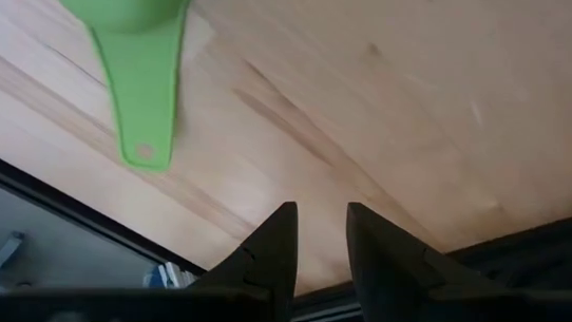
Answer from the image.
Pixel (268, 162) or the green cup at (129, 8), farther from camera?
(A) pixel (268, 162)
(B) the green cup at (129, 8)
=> (A) pixel (268, 162)
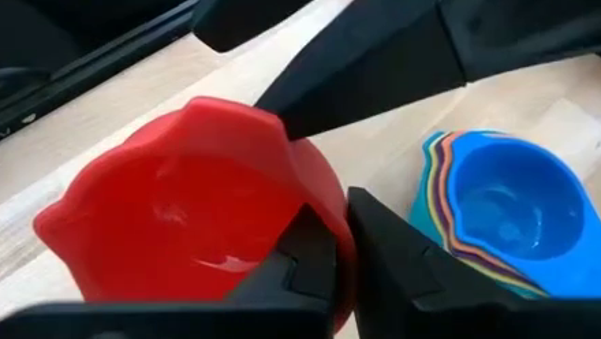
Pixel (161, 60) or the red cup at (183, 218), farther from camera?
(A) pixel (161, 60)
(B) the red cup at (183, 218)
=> (A) pixel (161, 60)
